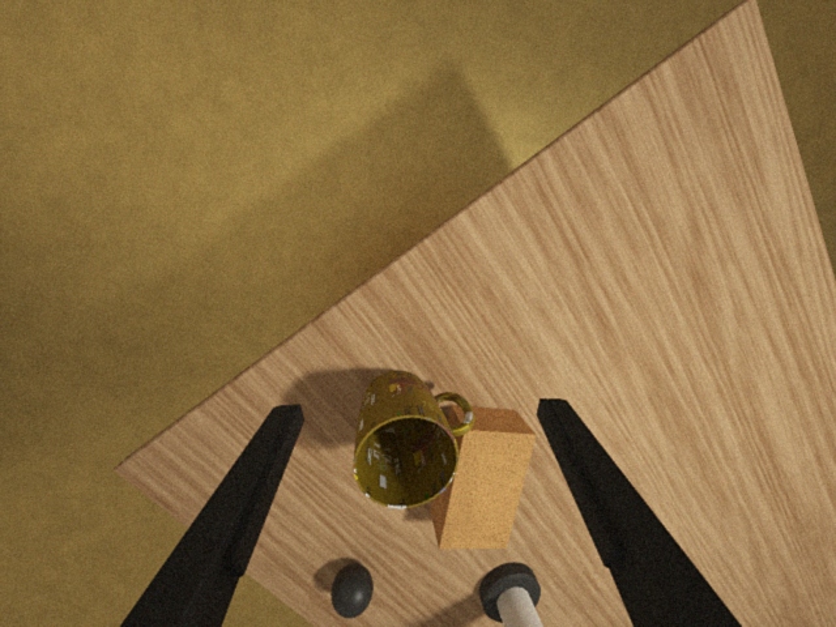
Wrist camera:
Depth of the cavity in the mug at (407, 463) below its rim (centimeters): 10.6 centimetres
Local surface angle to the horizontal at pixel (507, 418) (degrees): 90 degrees
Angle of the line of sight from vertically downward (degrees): 15 degrees
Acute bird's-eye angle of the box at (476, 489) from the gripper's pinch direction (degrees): 79 degrees
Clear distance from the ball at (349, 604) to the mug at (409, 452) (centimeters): 18.1 centimetres
